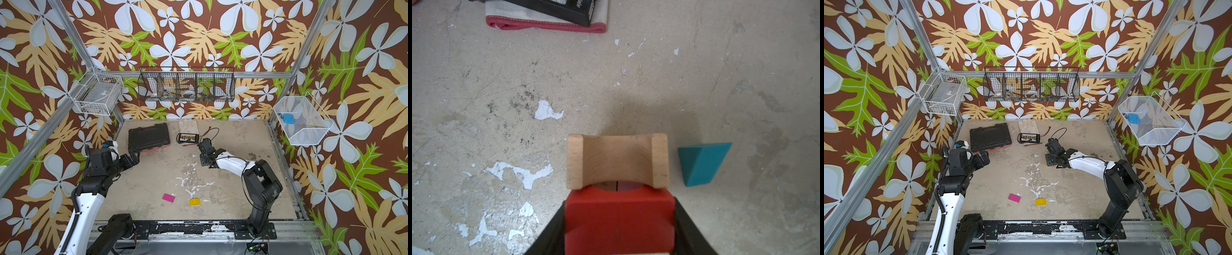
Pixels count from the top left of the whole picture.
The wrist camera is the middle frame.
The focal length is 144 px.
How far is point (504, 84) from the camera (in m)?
0.159
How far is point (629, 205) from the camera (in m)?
0.071
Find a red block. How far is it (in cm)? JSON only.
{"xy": [619, 221], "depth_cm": 7.0}
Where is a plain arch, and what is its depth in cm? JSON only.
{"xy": [617, 161], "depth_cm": 9.1}
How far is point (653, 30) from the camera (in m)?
0.172
